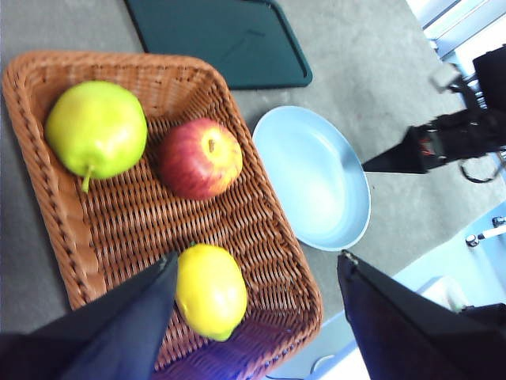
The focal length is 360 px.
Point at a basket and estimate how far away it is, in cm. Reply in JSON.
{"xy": [47, 183], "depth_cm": 24.3}
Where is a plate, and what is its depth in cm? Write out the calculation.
Position in the image: (311, 178)
Edge pixels: (285, 106), (349, 247)
Span in pixels = √((349 − 285)² + (247 − 106)²) = 155 px
Actual span ≈ 20.8 cm
Depth = focal length × actual span / span in pixels = 360 × 20.8 / 155 = 48.3 cm
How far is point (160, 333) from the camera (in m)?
0.078
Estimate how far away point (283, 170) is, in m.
0.463
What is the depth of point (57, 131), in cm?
25.7
